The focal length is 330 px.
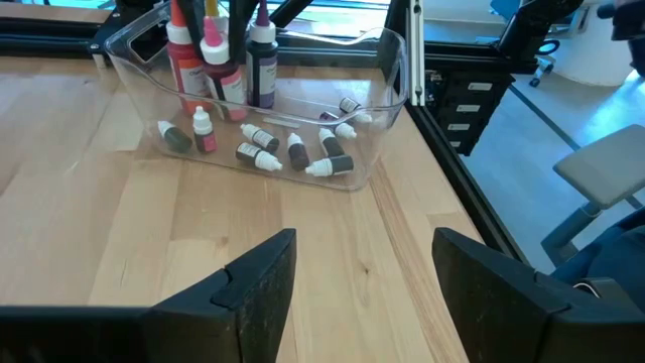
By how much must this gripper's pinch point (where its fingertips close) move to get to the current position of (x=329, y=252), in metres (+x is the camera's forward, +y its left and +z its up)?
(0.173, 0.007, -0.039)

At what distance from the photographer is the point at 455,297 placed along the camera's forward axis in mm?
87

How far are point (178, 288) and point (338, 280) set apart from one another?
121 millimetres

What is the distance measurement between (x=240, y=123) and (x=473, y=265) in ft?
0.822

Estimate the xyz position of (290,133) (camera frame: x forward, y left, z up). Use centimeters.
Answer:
(29.0, 3.1, 4.6)

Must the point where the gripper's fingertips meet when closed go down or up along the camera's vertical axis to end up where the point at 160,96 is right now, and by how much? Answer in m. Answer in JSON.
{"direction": "up", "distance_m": 0.095}

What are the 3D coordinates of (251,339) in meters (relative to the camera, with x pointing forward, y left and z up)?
(0.067, 0.015, -0.032)

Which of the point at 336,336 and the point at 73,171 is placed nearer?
the point at 336,336

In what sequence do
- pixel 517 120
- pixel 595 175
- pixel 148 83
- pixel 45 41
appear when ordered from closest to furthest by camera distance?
pixel 148 83
pixel 45 41
pixel 595 175
pixel 517 120

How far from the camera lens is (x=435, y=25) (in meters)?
2.454

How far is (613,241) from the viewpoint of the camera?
65.1 cm

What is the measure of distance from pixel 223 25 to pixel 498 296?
0.315 meters

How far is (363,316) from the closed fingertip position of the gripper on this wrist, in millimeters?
161

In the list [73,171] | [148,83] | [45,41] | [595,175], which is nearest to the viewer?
[148,83]

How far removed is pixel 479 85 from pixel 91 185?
57.5 centimetres

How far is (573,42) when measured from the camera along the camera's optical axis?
2195 mm

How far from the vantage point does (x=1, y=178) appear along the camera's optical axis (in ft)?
0.940

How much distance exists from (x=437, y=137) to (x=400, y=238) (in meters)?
0.174

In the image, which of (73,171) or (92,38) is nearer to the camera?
(73,171)

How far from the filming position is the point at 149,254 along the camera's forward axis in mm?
257

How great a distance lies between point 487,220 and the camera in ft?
1.077

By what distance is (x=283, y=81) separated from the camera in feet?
1.544

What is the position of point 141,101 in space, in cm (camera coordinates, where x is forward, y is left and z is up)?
(29.0, 16.5, 7.5)

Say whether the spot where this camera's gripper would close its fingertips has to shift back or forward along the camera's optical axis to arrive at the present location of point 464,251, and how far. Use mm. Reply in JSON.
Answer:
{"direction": "back", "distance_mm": 27}

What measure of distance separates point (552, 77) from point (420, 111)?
2516 mm

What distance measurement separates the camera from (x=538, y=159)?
1.618 metres

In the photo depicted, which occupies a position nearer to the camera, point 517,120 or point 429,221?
point 429,221
